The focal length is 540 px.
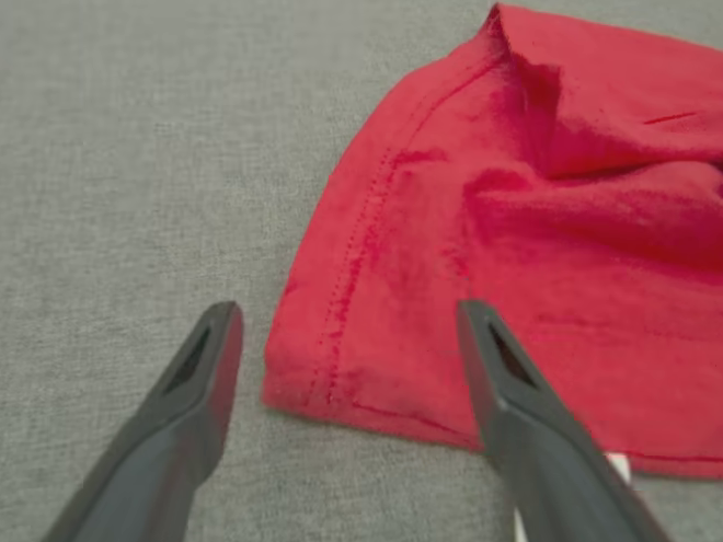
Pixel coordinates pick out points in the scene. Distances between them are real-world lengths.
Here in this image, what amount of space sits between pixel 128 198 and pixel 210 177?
28 millimetres

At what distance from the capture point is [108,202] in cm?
18.2

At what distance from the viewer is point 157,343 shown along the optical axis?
0.489 feet

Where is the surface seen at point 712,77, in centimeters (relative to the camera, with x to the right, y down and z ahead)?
(14.2, -7.8, 21.3)

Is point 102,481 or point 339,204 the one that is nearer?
point 102,481

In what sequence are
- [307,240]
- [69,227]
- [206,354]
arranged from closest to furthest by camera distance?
[206,354] < [307,240] < [69,227]

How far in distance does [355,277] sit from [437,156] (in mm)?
49

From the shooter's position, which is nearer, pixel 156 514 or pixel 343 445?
pixel 156 514

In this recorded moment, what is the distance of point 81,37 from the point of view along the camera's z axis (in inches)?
10.17

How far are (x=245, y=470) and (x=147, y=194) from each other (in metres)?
0.10

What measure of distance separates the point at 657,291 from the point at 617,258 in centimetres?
1.4

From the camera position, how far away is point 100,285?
16.1cm

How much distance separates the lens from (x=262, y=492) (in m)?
0.13

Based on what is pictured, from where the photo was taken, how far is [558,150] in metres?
0.17

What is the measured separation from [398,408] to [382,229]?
0.05 m

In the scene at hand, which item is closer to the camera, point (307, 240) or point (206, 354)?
point (206, 354)

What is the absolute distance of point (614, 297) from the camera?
0.15m

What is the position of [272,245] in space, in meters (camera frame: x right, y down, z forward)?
(-0.028, -0.008, 0.170)

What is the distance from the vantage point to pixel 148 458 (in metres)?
0.07

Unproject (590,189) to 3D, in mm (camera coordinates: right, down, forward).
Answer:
(67, -24, 156)

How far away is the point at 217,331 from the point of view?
0.09m

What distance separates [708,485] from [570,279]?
2.42 inches

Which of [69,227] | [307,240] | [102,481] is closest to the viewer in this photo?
[102,481]
